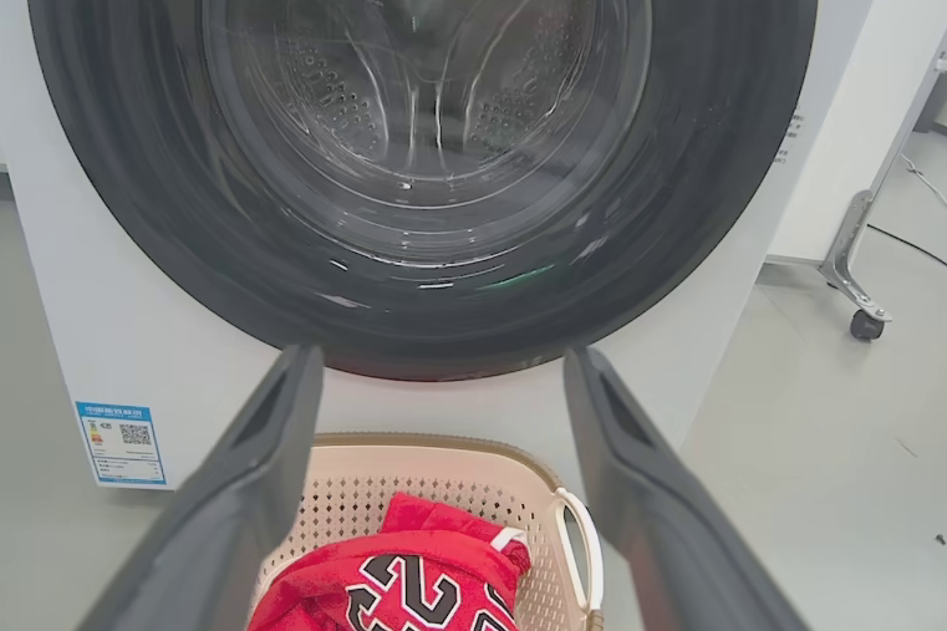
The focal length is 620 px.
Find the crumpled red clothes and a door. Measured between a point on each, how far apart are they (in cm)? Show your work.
Crumpled red clothes: at (391, 612), depth ≈ 45.6 cm
Door: at (727, 113), depth ≈ 40.2 cm
Difference in the image plane ≈ 42.1 cm
Depth difference = 45.6 - 40.2 = 5.4 cm
Distance = sqrt(difference in the image plane^2 + depth difference^2) = sqrt(42.1^2 + 5.4^2) = 42.4 cm
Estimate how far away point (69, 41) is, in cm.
36.9
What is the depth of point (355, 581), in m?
0.47
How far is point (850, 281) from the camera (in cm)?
112.9
